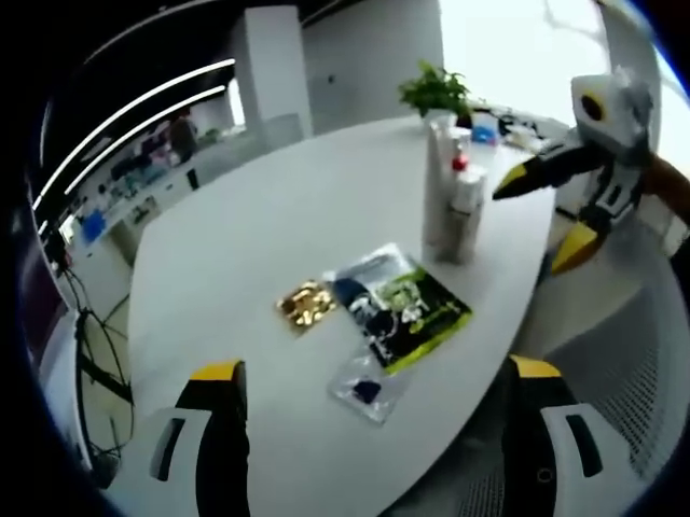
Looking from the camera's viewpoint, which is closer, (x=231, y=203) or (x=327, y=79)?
(x=231, y=203)

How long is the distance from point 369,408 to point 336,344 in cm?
7.8

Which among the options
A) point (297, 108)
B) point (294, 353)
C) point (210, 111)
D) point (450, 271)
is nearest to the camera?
point (294, 353)

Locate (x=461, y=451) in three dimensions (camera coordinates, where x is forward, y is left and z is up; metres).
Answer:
(0.140, -0.085, -0.167)

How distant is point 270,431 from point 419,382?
0.500ft

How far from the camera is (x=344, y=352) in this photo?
0.731 ft

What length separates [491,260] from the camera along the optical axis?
29.4 centimetres

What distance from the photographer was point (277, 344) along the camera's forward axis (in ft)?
0.769

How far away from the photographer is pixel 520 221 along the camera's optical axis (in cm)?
35.8

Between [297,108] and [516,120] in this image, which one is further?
[297,108]

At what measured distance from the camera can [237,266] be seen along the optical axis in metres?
0.343

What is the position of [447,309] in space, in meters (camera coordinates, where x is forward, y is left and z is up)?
(0.242, -0.091, -0.050)

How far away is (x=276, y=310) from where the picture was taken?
0.269 m

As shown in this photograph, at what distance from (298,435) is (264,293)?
19.3cm

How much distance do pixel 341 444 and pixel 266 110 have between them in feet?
9.206

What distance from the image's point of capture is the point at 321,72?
2.232 meters

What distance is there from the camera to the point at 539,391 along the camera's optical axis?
0.059 metres
